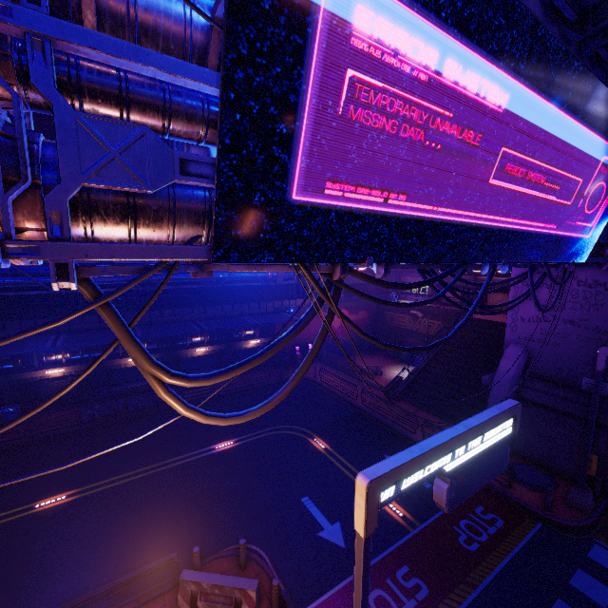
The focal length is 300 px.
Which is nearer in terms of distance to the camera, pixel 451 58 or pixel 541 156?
pixel 451 58

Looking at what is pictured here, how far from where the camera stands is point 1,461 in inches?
652

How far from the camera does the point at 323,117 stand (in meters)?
4.00

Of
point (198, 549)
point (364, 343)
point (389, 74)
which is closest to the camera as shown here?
point (389, 74)

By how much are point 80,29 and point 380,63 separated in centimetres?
348

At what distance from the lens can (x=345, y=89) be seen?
3.99 metres

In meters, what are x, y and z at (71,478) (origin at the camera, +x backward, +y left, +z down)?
(-15.30, 11.69, 8.78)

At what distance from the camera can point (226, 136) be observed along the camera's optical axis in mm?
3512

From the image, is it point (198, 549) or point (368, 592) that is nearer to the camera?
point (368, 592)

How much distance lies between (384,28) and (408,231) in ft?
9.93

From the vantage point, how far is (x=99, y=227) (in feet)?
12.8

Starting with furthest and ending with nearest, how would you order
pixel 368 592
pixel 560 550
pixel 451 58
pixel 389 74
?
1. pixel 560 550
2. pixel 368 592
3. pixel 451 58
4. pixel 389 74

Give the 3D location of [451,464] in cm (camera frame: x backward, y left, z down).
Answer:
(-624, -303, 329)

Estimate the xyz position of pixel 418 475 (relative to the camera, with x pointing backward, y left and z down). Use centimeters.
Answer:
(-564, -212, 318)

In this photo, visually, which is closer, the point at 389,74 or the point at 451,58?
the point at 389,74

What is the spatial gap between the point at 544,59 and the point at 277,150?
19.0 feet

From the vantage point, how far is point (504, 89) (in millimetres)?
5496

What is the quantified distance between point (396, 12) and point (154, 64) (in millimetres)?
3101

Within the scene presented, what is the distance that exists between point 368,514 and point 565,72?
9252mm

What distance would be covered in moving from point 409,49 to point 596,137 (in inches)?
285

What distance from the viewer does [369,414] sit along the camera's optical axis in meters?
21.6

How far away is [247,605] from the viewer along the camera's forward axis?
30.1 feet

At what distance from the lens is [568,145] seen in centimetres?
743
